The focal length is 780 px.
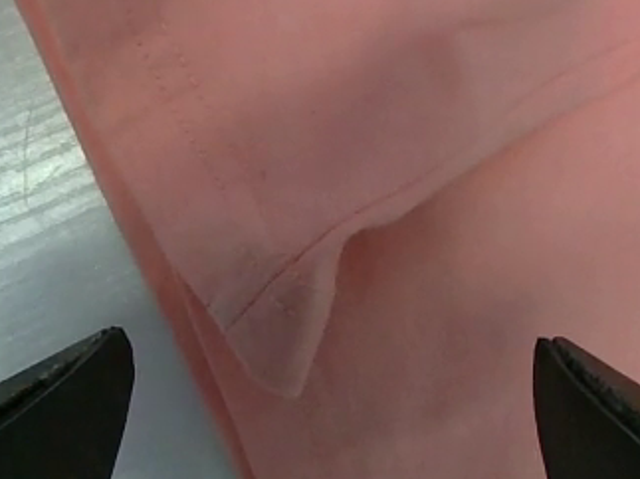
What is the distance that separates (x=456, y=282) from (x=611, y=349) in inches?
1.91

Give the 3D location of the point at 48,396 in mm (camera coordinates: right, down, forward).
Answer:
(-39, 23, 113)

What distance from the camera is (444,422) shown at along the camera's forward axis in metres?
0.197

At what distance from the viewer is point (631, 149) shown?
0.200m

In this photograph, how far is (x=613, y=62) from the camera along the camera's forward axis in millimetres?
196

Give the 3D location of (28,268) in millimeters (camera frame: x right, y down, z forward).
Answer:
(-65, 7, 177)

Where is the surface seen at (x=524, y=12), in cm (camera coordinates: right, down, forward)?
(5.1, -5.6, 19.0)

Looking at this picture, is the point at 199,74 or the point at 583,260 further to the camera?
the point at 583,260

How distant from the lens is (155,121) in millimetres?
179

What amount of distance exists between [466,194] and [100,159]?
8.8 centimetres

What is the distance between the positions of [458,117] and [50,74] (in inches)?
3.74

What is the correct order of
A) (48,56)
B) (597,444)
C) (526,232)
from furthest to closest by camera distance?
(526,232) > (48,56) > (597,444)

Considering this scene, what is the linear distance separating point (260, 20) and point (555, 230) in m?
0.090

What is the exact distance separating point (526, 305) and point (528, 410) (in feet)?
0.092

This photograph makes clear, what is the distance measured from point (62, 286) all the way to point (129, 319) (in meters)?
0.017

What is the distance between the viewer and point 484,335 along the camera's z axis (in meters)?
0.197

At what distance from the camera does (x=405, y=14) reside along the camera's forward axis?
0.609 ft

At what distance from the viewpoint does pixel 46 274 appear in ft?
0.583

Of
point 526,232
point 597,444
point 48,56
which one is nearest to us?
point 597,444

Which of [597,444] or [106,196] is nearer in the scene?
[597,444]

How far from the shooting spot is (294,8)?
0.597 ft

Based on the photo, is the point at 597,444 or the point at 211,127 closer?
the point at 597,444

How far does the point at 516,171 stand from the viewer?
19.5cm
